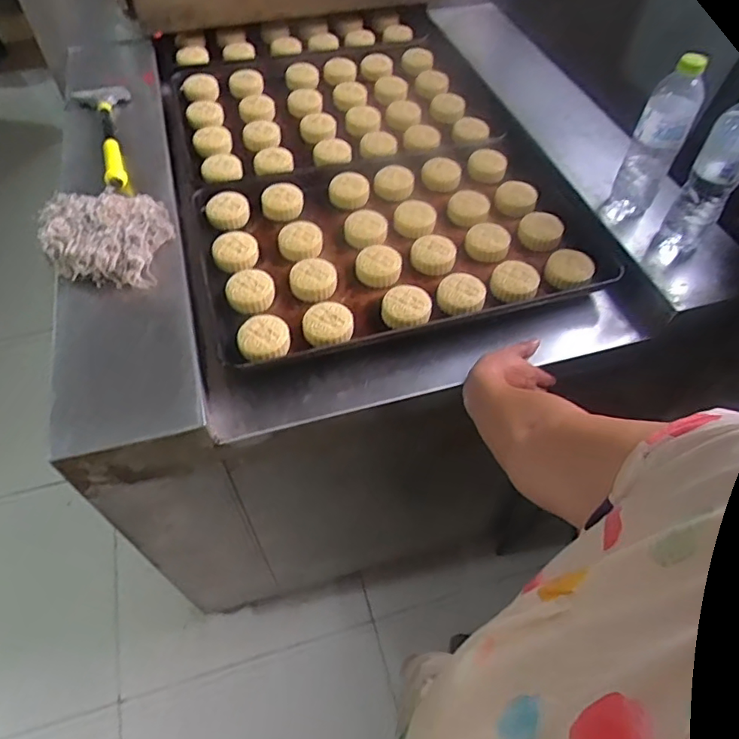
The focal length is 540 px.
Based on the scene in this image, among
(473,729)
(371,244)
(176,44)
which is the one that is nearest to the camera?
(473,729)

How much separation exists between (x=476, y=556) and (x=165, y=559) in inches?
34.01

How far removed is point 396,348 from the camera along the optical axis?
75.7 centimetres

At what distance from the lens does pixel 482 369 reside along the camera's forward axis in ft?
2.346

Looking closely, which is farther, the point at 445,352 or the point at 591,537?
the point at 445,352

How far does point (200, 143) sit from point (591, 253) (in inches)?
27.76

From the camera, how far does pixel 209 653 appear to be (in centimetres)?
128.9

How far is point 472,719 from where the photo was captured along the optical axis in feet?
1.034

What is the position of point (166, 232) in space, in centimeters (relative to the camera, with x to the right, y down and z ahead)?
(-30.3, -20.4, 81.2)

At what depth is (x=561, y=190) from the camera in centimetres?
93.3

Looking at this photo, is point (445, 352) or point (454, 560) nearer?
point (445, 352)

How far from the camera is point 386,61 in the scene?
1180 millimetres

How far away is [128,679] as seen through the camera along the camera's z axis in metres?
1.250

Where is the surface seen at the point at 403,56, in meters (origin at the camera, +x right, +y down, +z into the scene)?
(0.075, -0.688, 1.196)

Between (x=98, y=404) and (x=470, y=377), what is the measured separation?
0.462 meters

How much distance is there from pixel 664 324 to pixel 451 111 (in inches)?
25.17

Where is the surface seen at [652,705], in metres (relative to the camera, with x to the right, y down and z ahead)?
(0.122, 0.145, 0.235)

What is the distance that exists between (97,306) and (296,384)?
0.937 ft

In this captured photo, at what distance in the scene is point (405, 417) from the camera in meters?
0.803

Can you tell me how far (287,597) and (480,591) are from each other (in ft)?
1.618

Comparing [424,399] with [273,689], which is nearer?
[424,399]

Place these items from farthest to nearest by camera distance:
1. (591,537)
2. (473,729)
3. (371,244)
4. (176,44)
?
(176,44) > (371,244) > (591,537) > (473,729)

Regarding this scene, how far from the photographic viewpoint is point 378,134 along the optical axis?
1052mm
